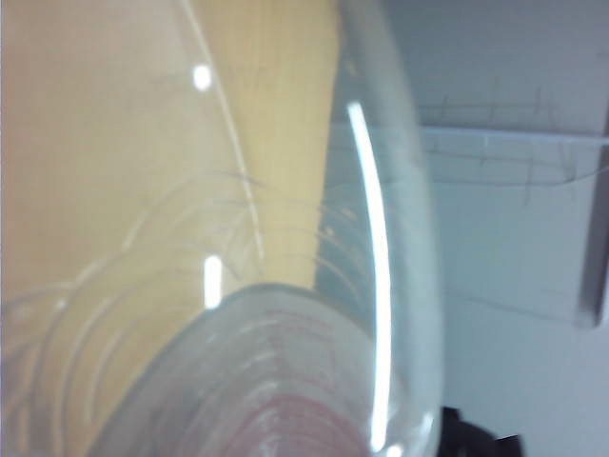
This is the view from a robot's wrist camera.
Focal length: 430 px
depth to the surface at (536, 94) (centimetres) = 149
the surface at (590, 84) camera distance (centimetres) = 143
camera range to the surface at (547, 370) (centimetres) = 153
the surface at (545, 428) depth (centimetres) = 154
distance from the surface at (388, 36) to the surface at (545, 428) (centimetres) = 154
depth to the surface at (388, 36) (centimetres) = 163
